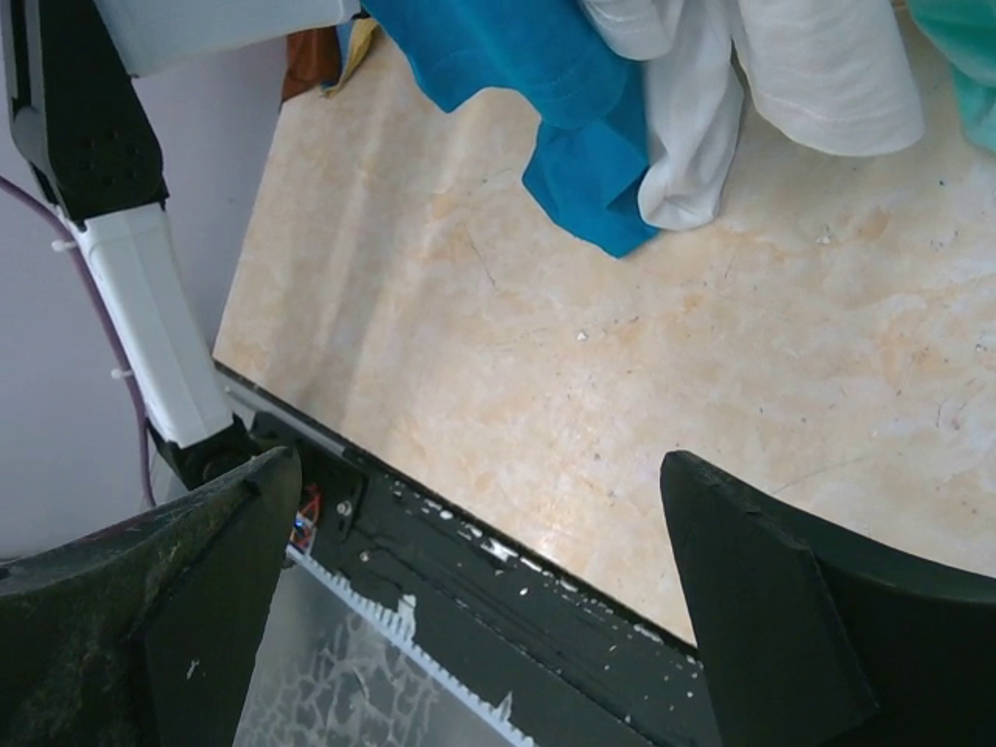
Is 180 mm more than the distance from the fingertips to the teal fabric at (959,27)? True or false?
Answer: false
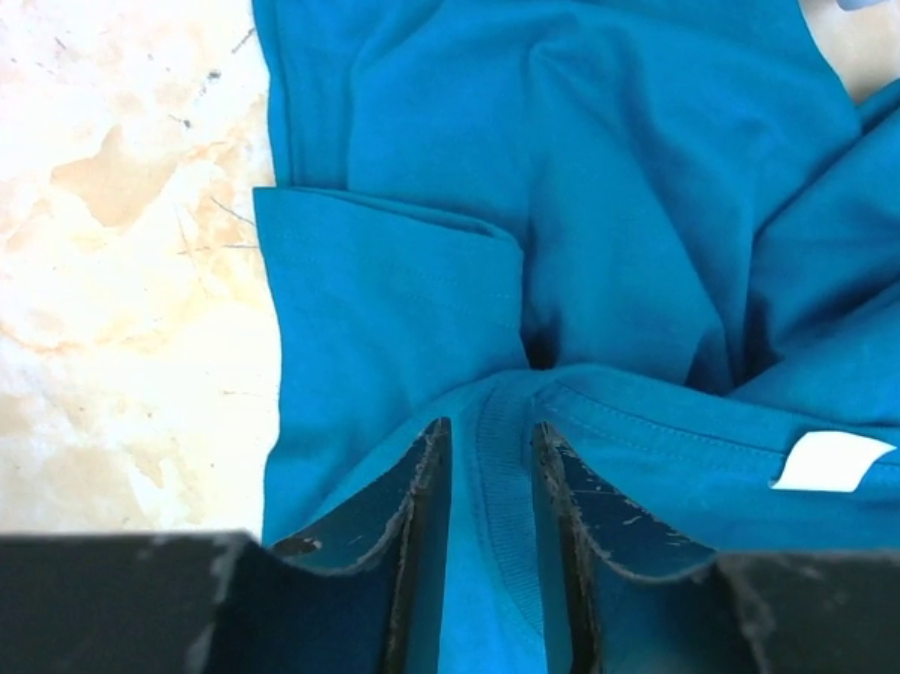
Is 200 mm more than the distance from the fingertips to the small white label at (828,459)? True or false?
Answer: true
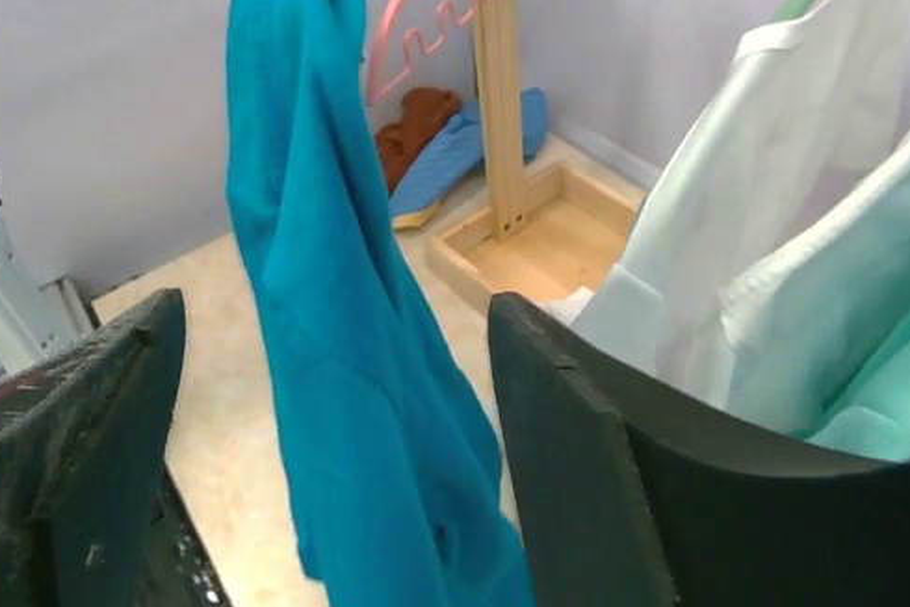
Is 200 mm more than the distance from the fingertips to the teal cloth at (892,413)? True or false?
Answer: false
